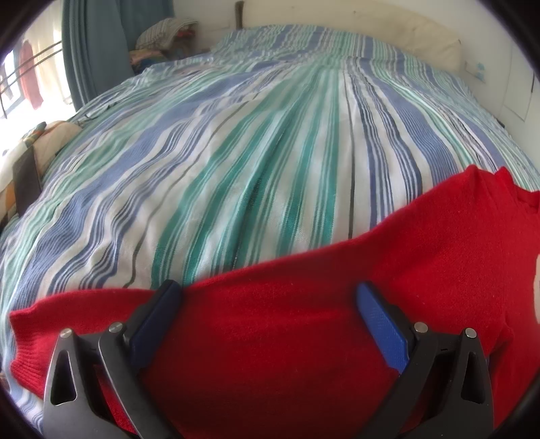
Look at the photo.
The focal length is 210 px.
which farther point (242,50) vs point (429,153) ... point (242,50)
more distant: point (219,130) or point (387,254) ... point (219,130)
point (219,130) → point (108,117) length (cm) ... 32.5
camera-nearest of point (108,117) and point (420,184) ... point (420,184)
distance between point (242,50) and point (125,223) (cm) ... 123.0
